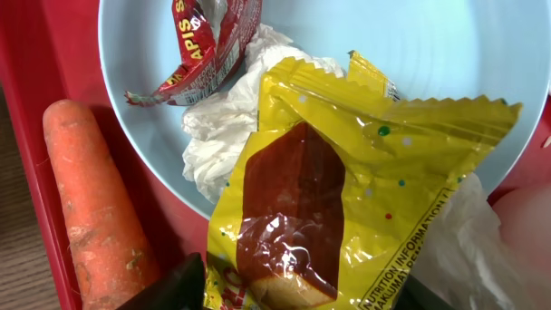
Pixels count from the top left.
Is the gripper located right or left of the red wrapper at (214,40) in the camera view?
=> Right.
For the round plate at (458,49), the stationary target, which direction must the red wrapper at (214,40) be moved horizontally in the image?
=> Right.
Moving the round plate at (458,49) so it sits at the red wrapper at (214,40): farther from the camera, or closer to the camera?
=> Closer.
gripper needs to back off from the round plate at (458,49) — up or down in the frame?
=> Down.
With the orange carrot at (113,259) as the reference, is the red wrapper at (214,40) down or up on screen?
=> Up.
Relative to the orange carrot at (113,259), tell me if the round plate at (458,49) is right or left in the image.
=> Right.
